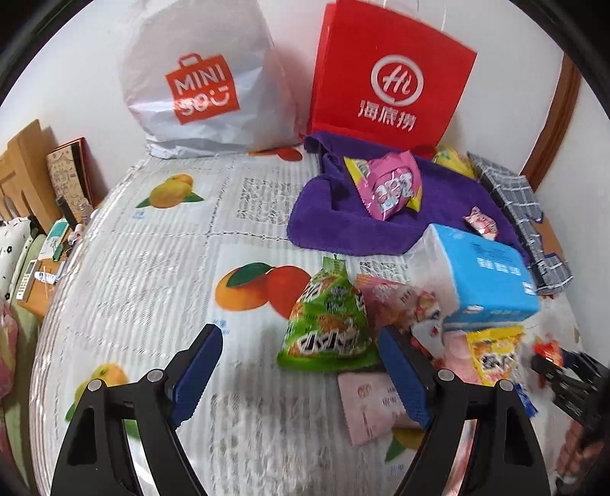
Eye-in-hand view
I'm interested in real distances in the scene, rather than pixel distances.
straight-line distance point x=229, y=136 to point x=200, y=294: 231 mm
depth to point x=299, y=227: 214 mm
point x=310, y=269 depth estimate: 208 mm
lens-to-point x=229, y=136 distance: 284 mm
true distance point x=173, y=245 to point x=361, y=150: 305 mm
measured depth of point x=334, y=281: 142 mm
